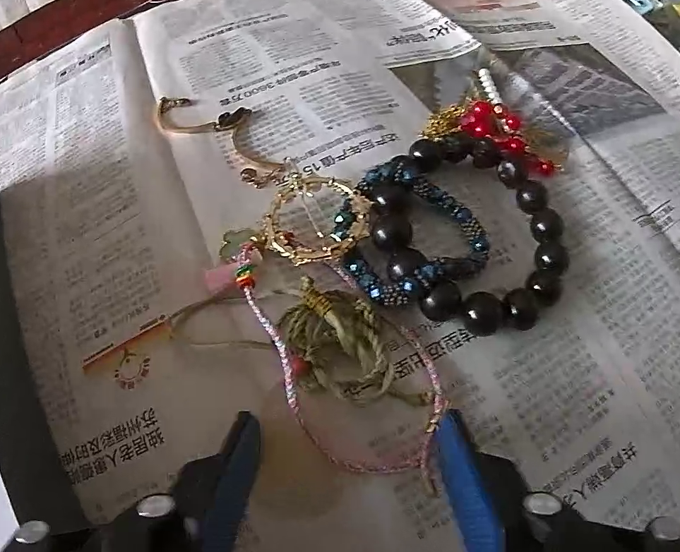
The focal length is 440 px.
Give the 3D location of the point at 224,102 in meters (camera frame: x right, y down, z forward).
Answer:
(-0.059, -0.091, 0.208)

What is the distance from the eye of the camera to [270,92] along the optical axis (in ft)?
0.691

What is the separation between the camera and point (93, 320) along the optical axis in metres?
0.146

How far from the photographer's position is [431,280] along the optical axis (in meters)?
0.137

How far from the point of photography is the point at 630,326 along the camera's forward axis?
0.142 meters

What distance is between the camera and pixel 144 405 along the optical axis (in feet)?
0.427

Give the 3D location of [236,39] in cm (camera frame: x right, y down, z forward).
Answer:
(-6.5, -15.1, 24.1)

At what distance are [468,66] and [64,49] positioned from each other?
0.988ft

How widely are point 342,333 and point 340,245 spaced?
0.034 meters

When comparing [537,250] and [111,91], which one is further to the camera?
[111,91]

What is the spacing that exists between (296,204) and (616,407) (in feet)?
0.474

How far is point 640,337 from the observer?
140mm

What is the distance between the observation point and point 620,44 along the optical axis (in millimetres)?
258

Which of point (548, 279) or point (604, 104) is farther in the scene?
point (604, 104)

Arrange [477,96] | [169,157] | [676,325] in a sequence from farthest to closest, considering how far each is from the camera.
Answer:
1. [477,96]
2. [169,157]
3. [676,325]

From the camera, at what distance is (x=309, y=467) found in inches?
4.77

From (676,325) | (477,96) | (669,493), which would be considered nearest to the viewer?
(669,493)

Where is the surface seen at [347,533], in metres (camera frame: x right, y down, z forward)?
(0.002, 0.075, 0.111)

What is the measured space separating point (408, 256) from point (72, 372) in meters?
0.129

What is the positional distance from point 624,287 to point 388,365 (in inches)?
4.12

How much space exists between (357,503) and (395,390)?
37mm

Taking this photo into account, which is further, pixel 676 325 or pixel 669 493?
pixel 676 325

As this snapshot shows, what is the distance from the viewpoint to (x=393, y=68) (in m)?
0.222
